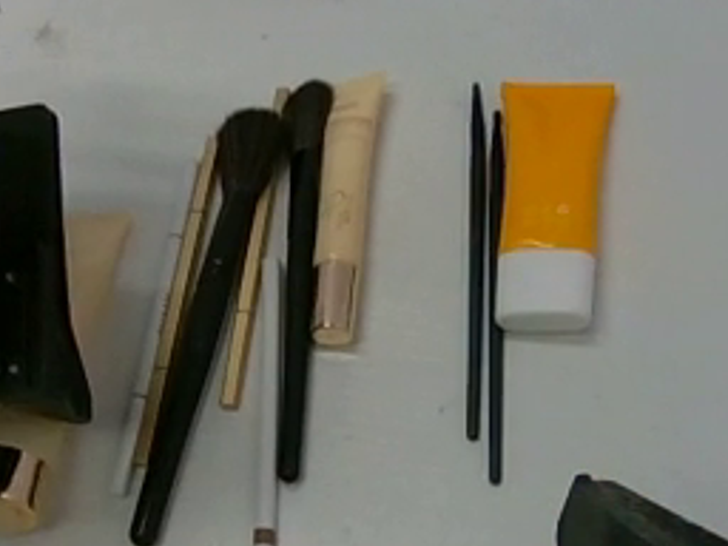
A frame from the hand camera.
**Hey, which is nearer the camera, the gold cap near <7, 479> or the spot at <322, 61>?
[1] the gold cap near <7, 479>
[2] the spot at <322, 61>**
[1]

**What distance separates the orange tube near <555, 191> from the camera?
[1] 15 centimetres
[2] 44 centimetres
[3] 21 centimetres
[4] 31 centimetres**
[2]

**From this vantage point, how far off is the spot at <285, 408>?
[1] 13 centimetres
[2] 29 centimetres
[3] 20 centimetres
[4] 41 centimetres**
[4]

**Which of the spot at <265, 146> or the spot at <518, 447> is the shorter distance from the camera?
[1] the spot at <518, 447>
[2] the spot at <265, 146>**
[1]

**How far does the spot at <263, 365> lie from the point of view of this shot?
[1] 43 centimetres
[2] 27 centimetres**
[1]

